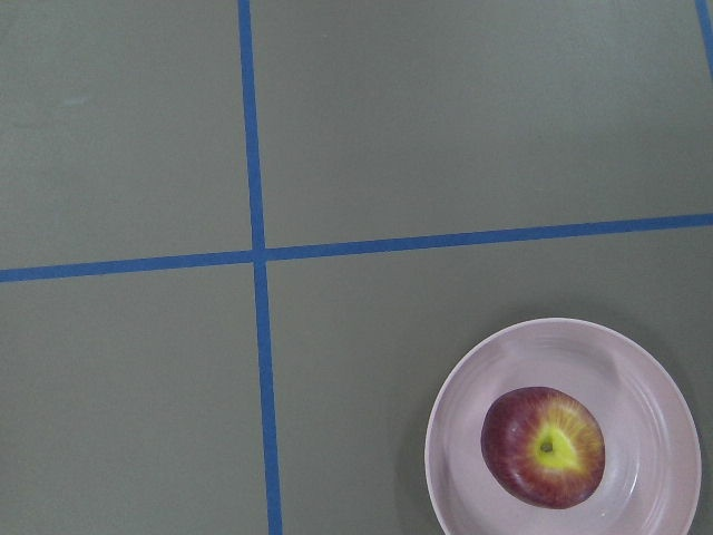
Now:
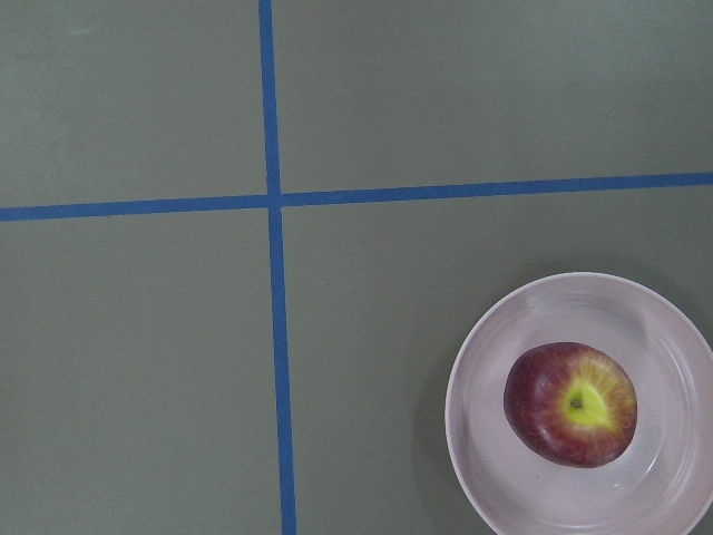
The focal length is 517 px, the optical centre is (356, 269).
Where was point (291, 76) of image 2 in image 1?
[273, 137]
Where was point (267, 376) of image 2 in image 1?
[256, 424]
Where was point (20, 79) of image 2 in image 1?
[19, 147]
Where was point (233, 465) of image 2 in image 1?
[224, 512]
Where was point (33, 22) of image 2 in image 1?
[31, 93]
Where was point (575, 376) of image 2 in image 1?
[544, 421]
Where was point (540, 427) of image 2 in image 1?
[513, 471]
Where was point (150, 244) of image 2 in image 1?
[143, 300]
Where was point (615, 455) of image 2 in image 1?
[585, 496]
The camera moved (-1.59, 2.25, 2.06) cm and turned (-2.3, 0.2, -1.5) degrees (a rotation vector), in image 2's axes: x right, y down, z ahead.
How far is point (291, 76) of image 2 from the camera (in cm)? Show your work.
In image 1: (273, 137)
Lens distortion: small
Corrected for the turn = (273, 137) rotated by (2.3, -0.2, 1.5) degrees = (274, 112)
Parallax in y = 112 - 76 = 36 px
Pixels from centre = 112 - 269 = -157 px
Depth = (focal length * move down - pixels from centre * move ahead) / parallax = (517 * 2.25 - (-157) * 2.06) / 36 = (1163.25 - (-323.42)) / 36 = 1486.67 / 36 = 41.3 cm
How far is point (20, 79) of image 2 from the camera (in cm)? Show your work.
In image 1: (19, 147)
Lens distortion: small
Corrected for the turn = (19, 147) rotated by (2.3, -0.2, 1.5) degrees = (16, 116)
Parallax in y = 116 - 79 = 37 px
Pixels from centre = 116 - 269 = -153 px
Depth = (focal length * move down - pixels from centre * move ahead) / parallax = (517 * 2.25 - (-153) * 2.06) / 37 = (1163.25 - (-315.18)) / 37 = 1478.43 / 37 = 40.0 cm
